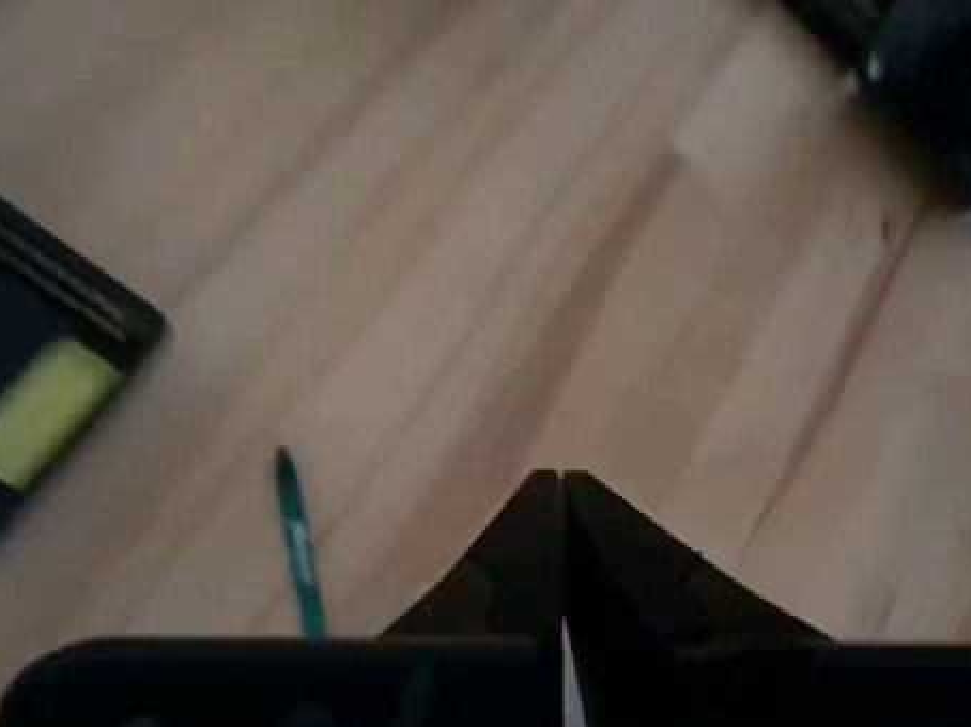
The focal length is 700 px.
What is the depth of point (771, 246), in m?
0.35
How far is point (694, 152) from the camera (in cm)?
34.0
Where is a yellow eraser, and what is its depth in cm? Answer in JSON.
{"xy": [20, 430], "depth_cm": 22.6}
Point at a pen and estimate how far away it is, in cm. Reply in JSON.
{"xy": [285, 473], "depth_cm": 25.7}
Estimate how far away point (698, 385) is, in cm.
32.5
